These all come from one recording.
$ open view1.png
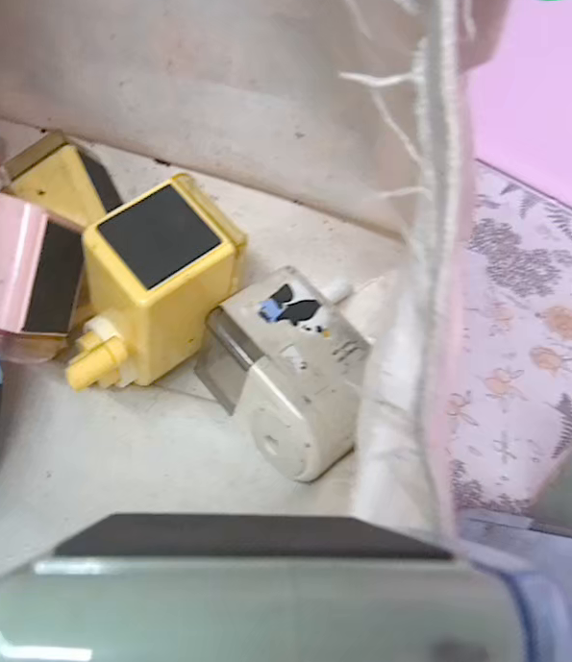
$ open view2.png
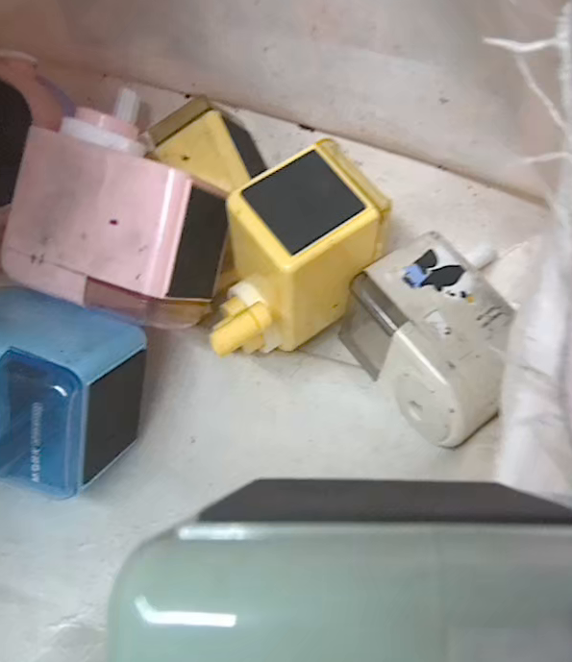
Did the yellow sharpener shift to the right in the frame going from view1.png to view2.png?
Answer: yes
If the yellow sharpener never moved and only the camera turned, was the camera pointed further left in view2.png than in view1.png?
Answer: yes
